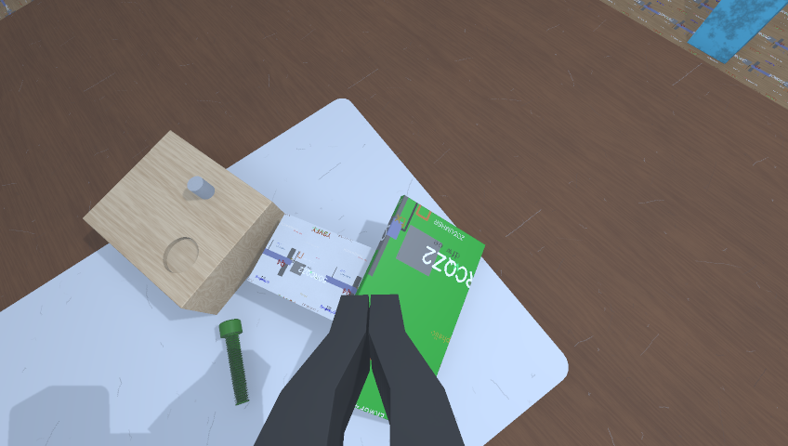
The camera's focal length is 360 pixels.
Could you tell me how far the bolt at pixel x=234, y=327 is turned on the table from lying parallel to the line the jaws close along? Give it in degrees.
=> 72°
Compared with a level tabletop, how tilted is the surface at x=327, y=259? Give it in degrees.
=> 0°
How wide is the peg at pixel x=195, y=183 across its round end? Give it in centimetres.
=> 1.2 cm
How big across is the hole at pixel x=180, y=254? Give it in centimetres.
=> 2.7 cm
